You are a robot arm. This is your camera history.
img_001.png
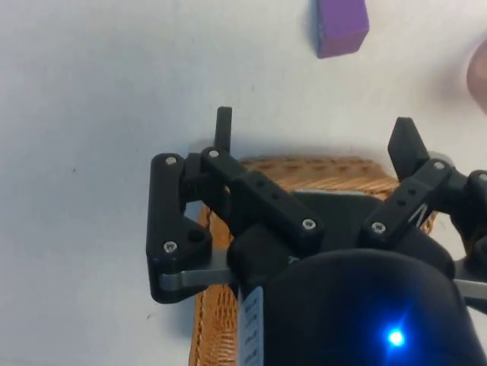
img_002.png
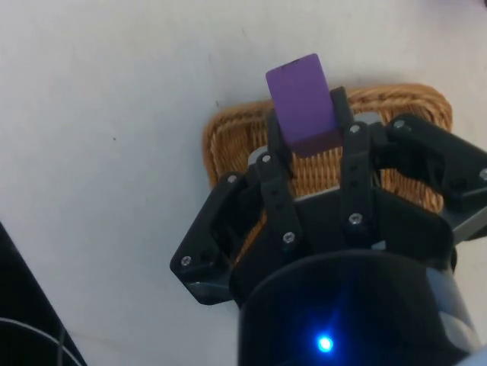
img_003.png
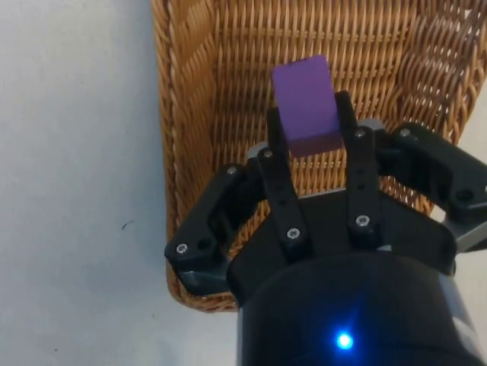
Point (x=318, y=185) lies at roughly 37.6 cm from the camera.
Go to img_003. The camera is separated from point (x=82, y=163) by 37.6 cm.
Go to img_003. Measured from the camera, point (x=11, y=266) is 44.7 cm away.
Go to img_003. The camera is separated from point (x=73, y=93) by 34.1 cm.
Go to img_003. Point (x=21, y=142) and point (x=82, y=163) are 4.7 cm apart.
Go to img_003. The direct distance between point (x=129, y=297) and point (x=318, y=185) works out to 23.1 cm.
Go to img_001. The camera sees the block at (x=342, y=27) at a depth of 30.1 cm.
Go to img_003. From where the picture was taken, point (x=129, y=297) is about 47.2 cm away.
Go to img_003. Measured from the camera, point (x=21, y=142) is 36.5 cm away.
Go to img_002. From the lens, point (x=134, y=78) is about 42.0 cm away.
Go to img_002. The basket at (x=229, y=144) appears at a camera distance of 39.2 cm.
